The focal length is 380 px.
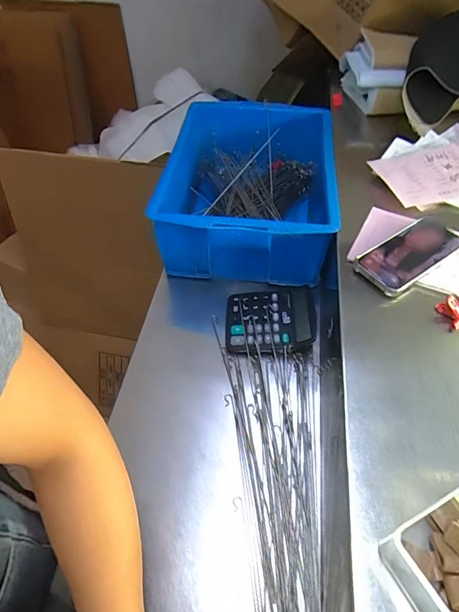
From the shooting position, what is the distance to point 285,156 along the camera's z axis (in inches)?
34.51

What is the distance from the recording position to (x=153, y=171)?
3.073 feet

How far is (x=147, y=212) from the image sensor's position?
0.595 meters

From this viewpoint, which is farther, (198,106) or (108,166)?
(108,166)

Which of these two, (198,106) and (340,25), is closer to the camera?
(198,106)

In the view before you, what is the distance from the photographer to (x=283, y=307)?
0.634 m

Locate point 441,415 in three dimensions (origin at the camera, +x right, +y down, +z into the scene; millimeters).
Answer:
(219, 113, 388)

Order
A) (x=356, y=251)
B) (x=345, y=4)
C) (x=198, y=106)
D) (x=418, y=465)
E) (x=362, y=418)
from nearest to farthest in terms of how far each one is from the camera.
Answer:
(x=418, y=465) → (x=362, y=418) → (x=356, y=251) → (x=198, y=106) → (x=345, y=4)

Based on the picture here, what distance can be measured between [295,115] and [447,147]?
0.326m

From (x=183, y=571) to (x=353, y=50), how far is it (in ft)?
3.394

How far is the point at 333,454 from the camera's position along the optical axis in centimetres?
50.5

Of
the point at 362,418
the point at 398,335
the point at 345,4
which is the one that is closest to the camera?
the point at 362,418

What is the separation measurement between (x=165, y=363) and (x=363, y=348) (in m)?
0.314

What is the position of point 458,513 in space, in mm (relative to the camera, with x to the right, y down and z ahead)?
(191, 173, 313)

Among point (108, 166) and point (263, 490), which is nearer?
point (263, 490)

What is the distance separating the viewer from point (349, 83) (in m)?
0.880

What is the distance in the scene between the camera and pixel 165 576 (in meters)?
0.424

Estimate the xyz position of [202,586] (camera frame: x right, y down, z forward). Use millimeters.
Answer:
(-30, 311, 417)

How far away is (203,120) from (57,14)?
1267mm

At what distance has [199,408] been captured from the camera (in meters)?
0.558

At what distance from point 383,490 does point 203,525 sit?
22.6 cm

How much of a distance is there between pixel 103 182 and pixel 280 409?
30.06 inches

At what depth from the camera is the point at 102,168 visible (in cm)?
93.9
